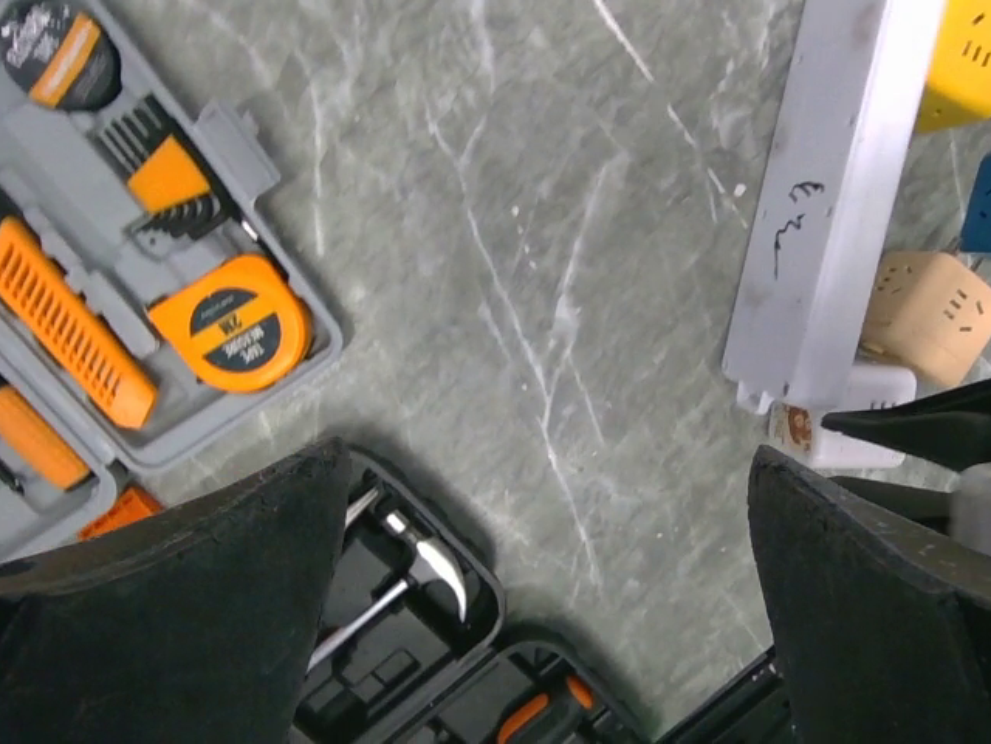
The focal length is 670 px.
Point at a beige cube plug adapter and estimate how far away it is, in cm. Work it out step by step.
Location: (936, 316)
Edge pixels: (910, 367), (957, 257)
Apparent span = sqrt((957 - 910)**2 + (367 - 257)**2) = 120 px
Actual span ~ 6.2 cm
Distance from the camera = focal length * actual span / apparent span = 670 * 6.2 / 120 = 34.6 cm
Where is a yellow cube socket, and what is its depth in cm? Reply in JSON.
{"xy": [985, 31], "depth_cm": 32.6}
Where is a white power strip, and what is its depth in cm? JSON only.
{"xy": [863, 55], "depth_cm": 30.3}
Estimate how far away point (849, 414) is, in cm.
29.4
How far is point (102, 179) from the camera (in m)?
0.298
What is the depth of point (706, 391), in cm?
39.7
